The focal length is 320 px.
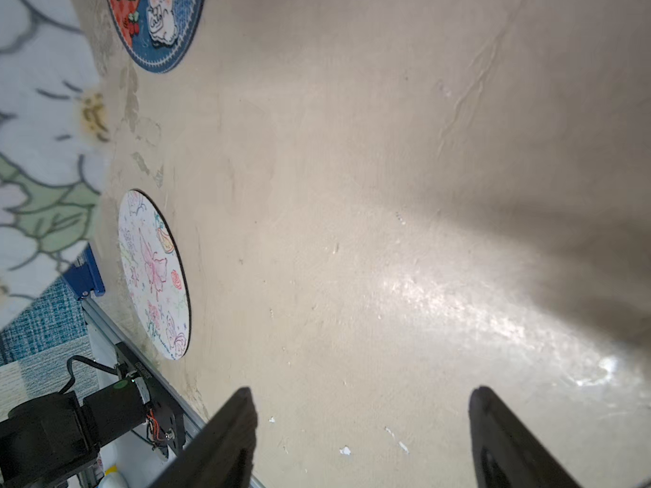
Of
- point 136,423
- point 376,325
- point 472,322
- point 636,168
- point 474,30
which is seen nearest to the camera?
point 636,168

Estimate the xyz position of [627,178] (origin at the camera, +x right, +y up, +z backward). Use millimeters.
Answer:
(91, 18, -86)

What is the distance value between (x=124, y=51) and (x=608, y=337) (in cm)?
40.1

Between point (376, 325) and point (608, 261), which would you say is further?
point (376, 325)

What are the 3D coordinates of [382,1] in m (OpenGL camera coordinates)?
(0.024, 0.094, -0.127)

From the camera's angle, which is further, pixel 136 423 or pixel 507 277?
pixel 136 423

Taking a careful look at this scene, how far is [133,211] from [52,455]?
26.1cm

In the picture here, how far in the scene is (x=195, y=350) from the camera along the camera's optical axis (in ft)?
1.16

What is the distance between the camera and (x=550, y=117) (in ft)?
0.31

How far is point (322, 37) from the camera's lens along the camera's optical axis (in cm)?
15.2

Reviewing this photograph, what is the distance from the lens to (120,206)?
420 millimetres

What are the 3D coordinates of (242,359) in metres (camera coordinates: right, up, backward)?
(-0.067, -0.089, -0.283)

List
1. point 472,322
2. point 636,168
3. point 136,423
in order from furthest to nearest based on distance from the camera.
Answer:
point 136,423, point 472,322, point 636,168

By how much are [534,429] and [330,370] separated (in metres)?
0.12

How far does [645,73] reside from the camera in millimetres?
78

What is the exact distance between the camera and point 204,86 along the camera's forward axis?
0.23 m

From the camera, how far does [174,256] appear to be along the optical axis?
0.33 m

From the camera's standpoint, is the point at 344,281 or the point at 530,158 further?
the point at 344,281

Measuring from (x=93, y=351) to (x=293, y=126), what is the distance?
732mm

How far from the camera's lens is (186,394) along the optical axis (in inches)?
15.78

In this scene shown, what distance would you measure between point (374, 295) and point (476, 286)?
54mm

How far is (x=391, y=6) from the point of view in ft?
0.41

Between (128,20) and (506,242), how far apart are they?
0.34 meters
